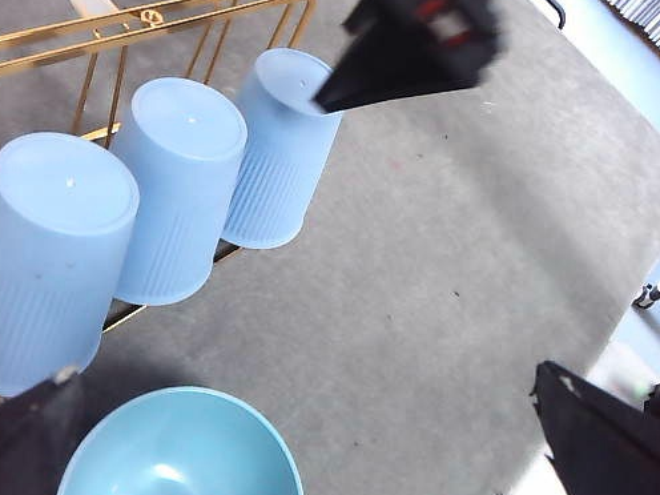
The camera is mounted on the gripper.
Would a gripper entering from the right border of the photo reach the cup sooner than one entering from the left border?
No
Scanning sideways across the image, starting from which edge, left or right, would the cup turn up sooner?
Left
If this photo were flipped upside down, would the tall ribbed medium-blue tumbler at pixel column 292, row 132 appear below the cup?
Yes
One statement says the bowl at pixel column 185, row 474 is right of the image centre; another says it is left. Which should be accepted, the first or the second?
The second
